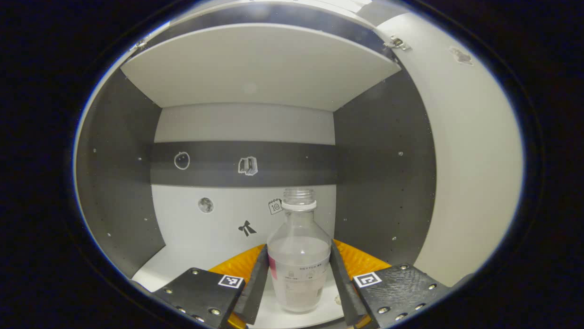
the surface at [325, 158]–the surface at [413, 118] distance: 25.2 centimetres.
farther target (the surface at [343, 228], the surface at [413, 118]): The surface at [343, 228].
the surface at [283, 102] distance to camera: 35.2 centimetres.
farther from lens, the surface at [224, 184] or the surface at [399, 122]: The surface at [224, 184].
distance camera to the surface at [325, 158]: 38.8 centimetres.
